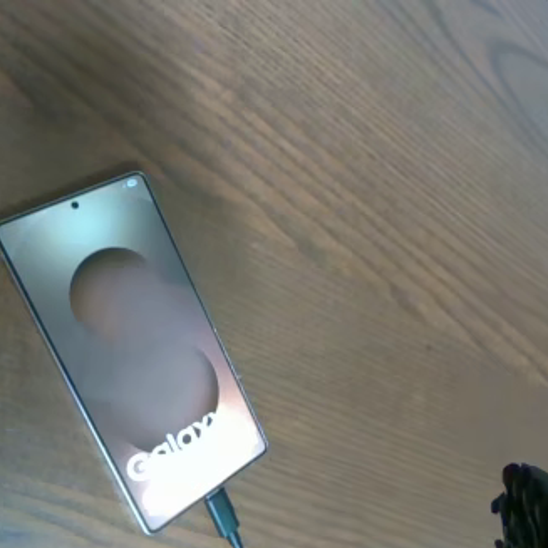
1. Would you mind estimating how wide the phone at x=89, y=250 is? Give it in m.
0.076
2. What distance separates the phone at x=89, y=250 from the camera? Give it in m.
0.254
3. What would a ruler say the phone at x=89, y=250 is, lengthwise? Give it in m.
0.162
